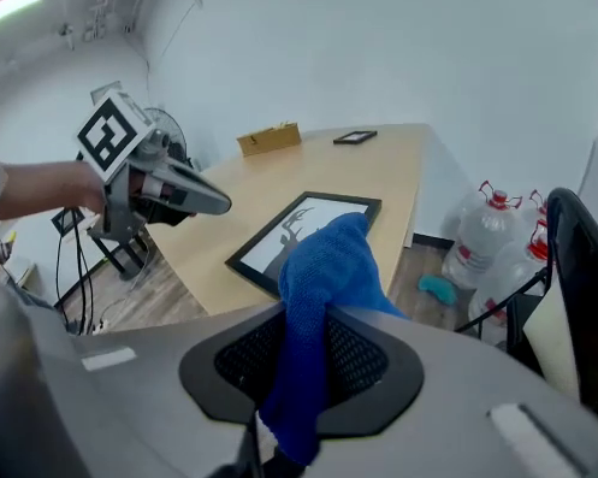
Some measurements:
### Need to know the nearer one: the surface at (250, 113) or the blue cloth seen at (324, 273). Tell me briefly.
The blue cloth seen at (324, 273) is the nearer one.

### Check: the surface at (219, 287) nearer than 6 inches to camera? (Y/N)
N.

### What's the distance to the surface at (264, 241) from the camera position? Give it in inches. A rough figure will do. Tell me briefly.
It's roughly 11 inches from the lens.

